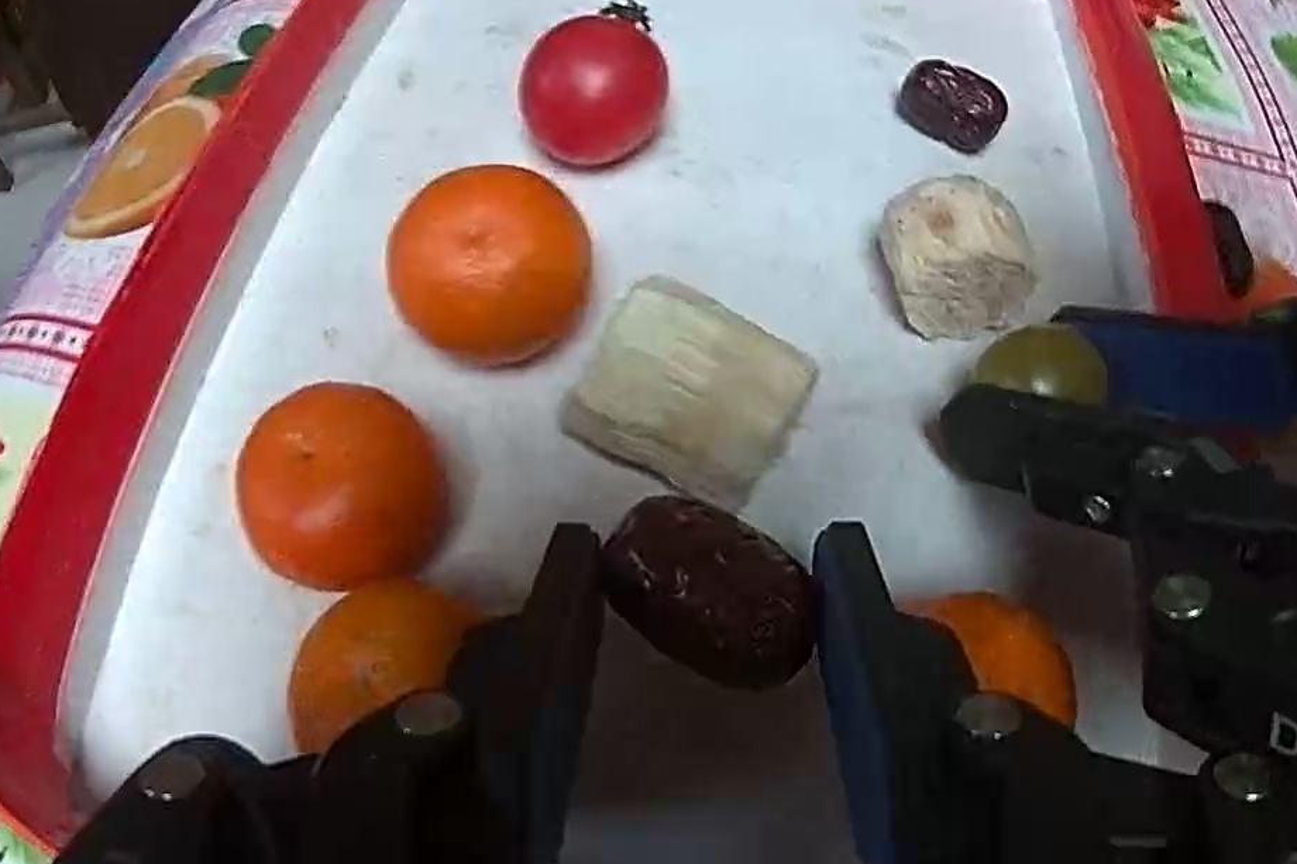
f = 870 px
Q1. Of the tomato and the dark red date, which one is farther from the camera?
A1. The tomato, it's more distant.

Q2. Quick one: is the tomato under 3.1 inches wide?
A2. yes

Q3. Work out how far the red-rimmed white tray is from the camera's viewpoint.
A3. Close to 5.2 inches.

